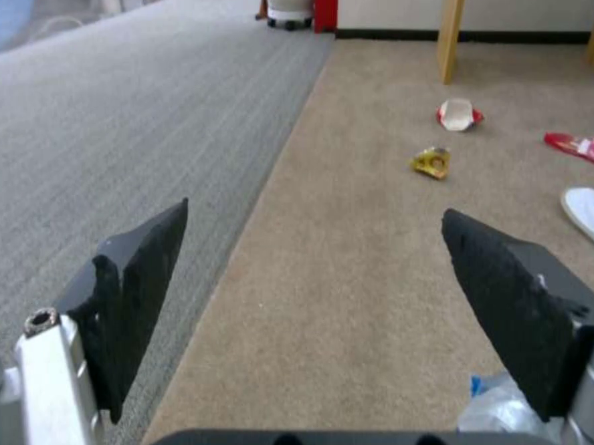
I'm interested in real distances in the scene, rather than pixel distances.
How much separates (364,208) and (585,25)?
5.709 feet

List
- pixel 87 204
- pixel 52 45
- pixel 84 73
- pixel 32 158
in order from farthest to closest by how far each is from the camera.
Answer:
pixel 52 45 > pixel 84 73 > pixel 32 158 > pixel 87 204

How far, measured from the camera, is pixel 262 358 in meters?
0.534

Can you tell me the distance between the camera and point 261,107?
50.80 inches

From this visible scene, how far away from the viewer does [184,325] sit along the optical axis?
1.940ft

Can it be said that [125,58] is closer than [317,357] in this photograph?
No

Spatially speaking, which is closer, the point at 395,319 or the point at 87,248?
the point at 395,319

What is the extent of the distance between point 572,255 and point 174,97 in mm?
1396

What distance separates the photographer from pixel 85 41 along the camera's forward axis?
7.476ft

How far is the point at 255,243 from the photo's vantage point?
729 mm

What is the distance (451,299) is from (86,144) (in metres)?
1.185

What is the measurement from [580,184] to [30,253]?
133.4 cm

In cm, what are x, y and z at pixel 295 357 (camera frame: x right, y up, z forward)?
(-0.1, -16.5, 53.3)

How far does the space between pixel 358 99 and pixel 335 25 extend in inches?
39.57

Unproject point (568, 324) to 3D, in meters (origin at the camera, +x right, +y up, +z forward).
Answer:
(0.063, -0.018, 0.076)

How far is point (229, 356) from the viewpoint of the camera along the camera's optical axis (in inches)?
21.17

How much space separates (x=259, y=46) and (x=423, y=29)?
0.957m

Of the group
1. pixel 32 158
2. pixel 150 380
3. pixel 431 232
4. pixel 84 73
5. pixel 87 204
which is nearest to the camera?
pixel 150 380

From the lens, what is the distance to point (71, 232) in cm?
79.1

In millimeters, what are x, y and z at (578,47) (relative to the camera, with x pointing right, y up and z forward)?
(1402, 653, 1642)

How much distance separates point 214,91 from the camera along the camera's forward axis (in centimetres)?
143.5

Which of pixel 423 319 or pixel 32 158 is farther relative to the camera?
pixel 32 158

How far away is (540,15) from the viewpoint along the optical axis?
1718 millimetres
